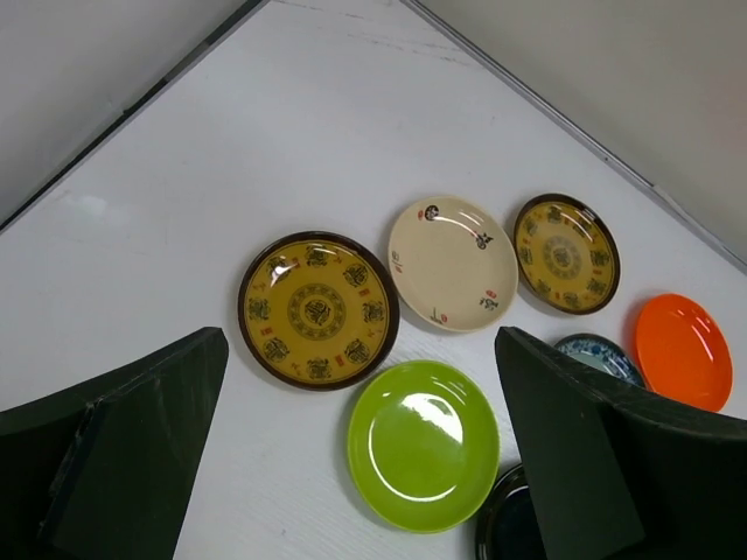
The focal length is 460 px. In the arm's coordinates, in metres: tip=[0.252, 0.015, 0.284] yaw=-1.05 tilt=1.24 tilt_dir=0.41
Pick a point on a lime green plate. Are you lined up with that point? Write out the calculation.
Lime green plate: pixel (424, 446)
Going straight down, the gripper lands at: (271, 404)
Offset right in the picture ≈ 0.144 m
Offset up in the picture ≈ -0.035 m
Picture right, in the arm's axes = (cos(yaw), sin(yaw)) = (cos(-1.05), sin(-1.05)) = (0.498, -0.867)
Picture up, in the arm's axes = (-sin(yaw), cos(yaw)) = (0.867, 0.498)
Move = offset right * picture right + offset up * picture up = 0.144 * (0.498, -0.867) + (-0.035) * (0.867, 0.498) = (0.041, -0.142) m
New position = tip + move = (0.252, 0.015) + (0.041, -0.142) = (0.293, -0.127) m
Distance to move = sqrt(0.041^2 + (-0.142)^2) = 0.148 m
Lined up (within 0.02 m)? 0.148 >= 0.02, so no
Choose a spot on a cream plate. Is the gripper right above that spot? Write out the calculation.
Cream plate: pixel (452, 259)
Going straight down, the gripper lands at: (271, 404)
Offset right in the picture ≈ 0.180 m
Offset up in the picture ≈ 0.156 m
Picture right, in the arm's axes = (cos(yaw), sin(yaw)) = (cos(-1.05), sin(-1.05)) = (0.498, -0.867)
Picture up, in the arm's axes = (-sin(yaw), cos(yaw)) = (0.867, 0.498)
Move = offset right * picture right + offset up * picture up = 0.180 * (0.498, -0.867) + 0.156 * (0.867, 0.498) = (0.225, -0.078) m
New position = tip + move = (0.252, 0.015) + (0.225, -0.078) = (0.477, -0.063) m
Distance to move = sqrt(0.225^2 + (-0.078)^2) = 0.238 m
Lined up (within 0.02 m)? 0.238 >= 0.02, so no
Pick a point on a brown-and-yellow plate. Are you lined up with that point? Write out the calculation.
Brown-and-yellow plate: pixel (318, 296)
Going straight down, the gripper lands at: (271, 404)
Offset right in the picture ≈ 0.036 m
Offset up in the picture ≈ 0.101 m
Picture right, in the arm's axes = (cos(yaw), sin(yaw)) = (cos(-1.05), sin(-1.05)) = (0.498, -0.867)
Picture up, in the arm's axes = (-sin(yaw), cos(yaw)) = (0.867, 0.498)
Move = offset right * picture right + offset up * picture up = 0.036 * (0.498, -0.867) + 0.101 * (0.867, 0.498) = (0.105, 0.019) m
New position = tip + move = (0.252, 0.015) + (0.105, 0.019) = (0.357, 0.034) m
Distance to move = sqrt(0.105^2 + 0.019^2) = 0.107 m
Lined up (within 0.02 m)? 0.107 >= 0.02, so no
